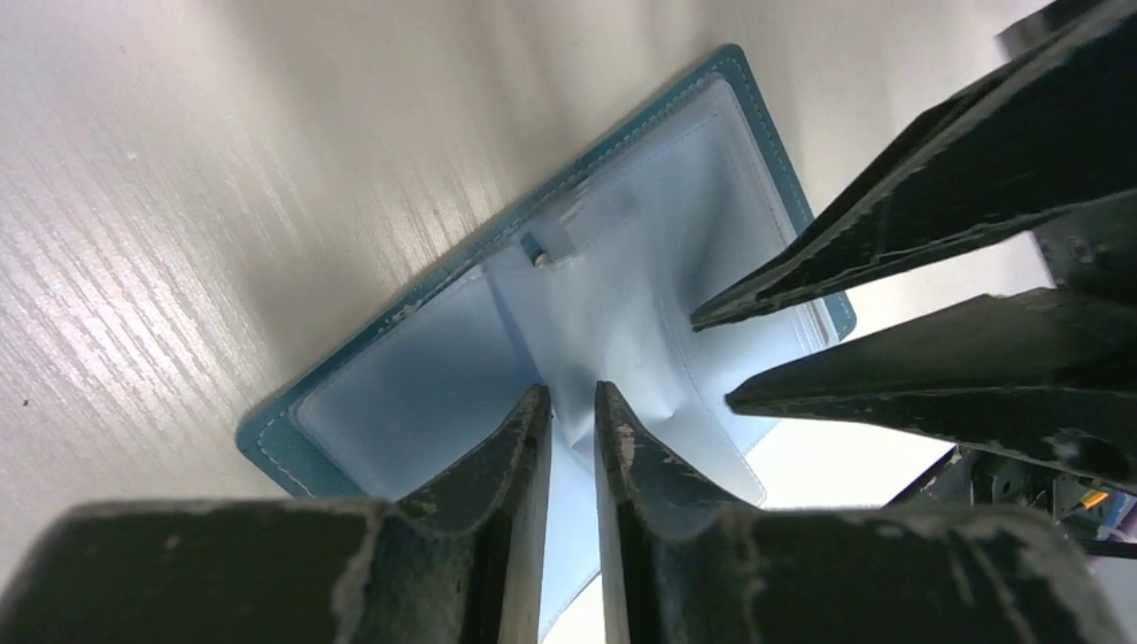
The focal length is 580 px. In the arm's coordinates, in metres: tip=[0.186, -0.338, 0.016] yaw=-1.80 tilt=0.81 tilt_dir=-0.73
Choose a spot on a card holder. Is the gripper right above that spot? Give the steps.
Card holder: at (558, 305)
Going straight down, the gripper lands at: (559, 389)
Gap right in the picture ≈ 0.000 m
Gap up in the picture ≈ 0.023 m
Picture right, in the arm's axes = (cos(yaw), sin(yaw)) = (cos(-1.80), sin(-1.80)) = (-0.227, -0.974)
Picture up, in the arm's axes = (-sin(yaw), cos(yaw)) = (0.974, -0.227)
Move = gap right * picture right + gap up * picture up = 0.000 * (-0.227, -0.974) + 0.023 * (0.974, -0.227) = (0.022, -0.005) m
Goal = tip + move = (0.186, -0.338) + (0.022, -0.005) = (0.208, -0.343) m
Length of the move = sqrt(0.022^2 + (-0.005)^2) = 0.023 m
Lined up (within 0.02 m)? 0.023 >= 0.02, so no
